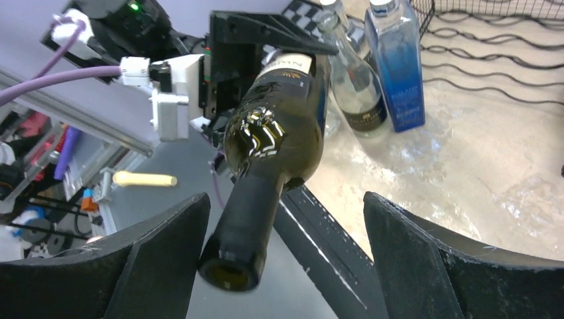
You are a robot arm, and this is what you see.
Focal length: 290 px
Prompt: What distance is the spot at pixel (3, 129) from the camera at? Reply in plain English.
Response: The distance between the lens and the spot at pixel (3, 129) is 1519 mm.

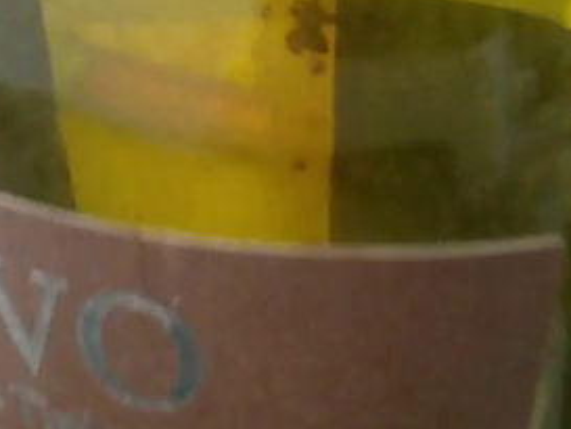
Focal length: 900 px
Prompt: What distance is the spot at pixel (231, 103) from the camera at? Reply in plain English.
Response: The distance between the lens and the spot at pixel (231, 103) is 50 mm.

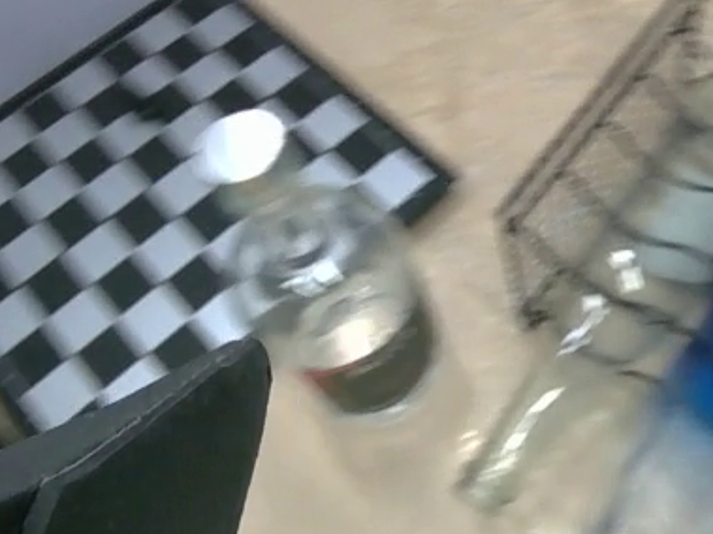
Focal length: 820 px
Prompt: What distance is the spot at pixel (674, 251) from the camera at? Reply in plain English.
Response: The distance between the lens and the spot at pixel (674, 251) is 487 mm.

